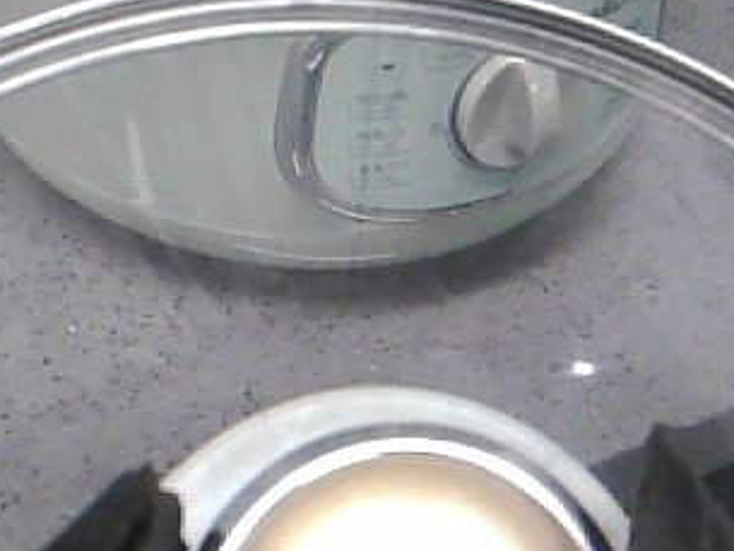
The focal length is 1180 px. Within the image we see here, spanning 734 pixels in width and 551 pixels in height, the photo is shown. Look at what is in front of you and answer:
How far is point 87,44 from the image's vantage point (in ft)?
0.641

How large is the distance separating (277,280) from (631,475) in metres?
0.129

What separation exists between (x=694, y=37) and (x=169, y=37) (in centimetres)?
33.9

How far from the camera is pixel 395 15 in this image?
0.697ft

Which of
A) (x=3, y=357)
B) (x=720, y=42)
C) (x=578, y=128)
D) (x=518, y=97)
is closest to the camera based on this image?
(x=518, y=97)

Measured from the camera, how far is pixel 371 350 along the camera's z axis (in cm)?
36.8

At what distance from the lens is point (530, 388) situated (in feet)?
1.181

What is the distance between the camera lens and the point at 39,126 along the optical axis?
353 mm

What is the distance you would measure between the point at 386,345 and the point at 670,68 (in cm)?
18.2

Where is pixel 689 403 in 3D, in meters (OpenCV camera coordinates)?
(0.099, 0.039, 0.359)

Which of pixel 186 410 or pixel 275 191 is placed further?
pixel 186 410

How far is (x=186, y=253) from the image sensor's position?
0.394m

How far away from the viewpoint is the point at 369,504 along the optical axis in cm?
11.0

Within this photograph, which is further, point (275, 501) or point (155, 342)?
point (155, 342)

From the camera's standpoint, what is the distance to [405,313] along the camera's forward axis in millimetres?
380

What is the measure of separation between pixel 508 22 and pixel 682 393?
0.604 feet

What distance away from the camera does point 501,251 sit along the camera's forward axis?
1.312ft

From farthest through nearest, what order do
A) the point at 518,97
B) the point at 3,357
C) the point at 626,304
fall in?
the point at 626,304
the point at 3,357
the point at 518,97

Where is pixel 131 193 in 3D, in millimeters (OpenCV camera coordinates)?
(-67, -23, 344)

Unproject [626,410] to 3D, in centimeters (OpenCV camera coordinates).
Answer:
(7.9, 4.1, 35.6)

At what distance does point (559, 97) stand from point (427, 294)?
9.3cm

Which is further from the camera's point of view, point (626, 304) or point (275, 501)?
point (626, 304)
